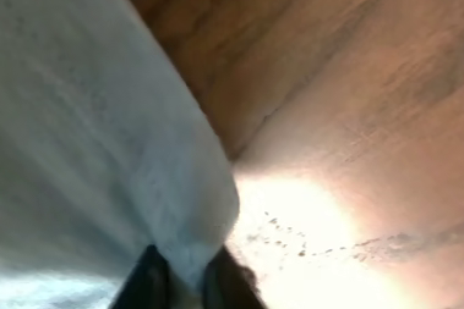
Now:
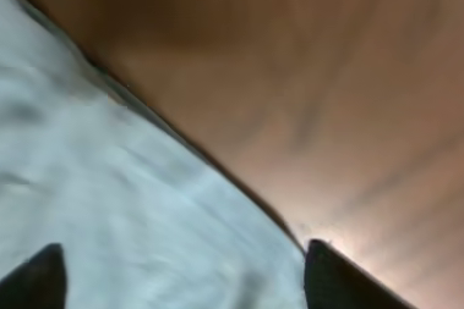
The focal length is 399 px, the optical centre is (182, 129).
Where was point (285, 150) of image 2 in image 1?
[410, 100]
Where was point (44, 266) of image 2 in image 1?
on the gripper
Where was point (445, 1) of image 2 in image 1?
out of view
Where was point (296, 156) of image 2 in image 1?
[428, 114]
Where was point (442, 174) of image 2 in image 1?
out of view
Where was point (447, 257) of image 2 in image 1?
out of view
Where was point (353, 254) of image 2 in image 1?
out of view
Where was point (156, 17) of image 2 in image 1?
out of view
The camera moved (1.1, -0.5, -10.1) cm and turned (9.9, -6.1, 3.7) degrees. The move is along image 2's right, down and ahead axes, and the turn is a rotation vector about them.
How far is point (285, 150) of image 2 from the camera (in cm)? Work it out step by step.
In image 1: (410, 100)
Lens distortion: small
Corrected for the turn = (410, 100) rotated by (-9.9, 6.1, -3.7) degrees = (470, 152)
Parallax in x = 470 - 285 = 185 px
Pixels from centre = 470 - 182 = 288 px
Depth = (focal length * move right - pixels from centre * move ahead) / parallax = (399 * 1.1 - 288 * (-10.1)) / 185 = (438.9 - (-2908.8)) / 185 = 3347.7 / 185 = 18.1 cm
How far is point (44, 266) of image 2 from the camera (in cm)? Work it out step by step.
In image 1: it moves with the camera, so can't triangulate
Depth by eye ≈ 8.0 cm
